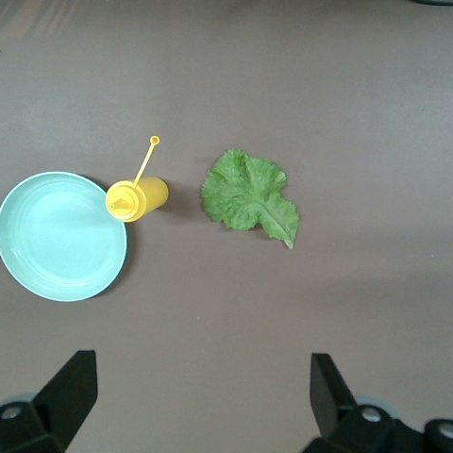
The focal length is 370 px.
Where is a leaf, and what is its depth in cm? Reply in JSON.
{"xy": [250, 196], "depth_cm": 54.5}
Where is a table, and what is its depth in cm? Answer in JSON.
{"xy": [202, 377], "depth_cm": 60.5}
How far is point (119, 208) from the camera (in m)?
0.405
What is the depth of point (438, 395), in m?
0.600
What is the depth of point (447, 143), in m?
0.536
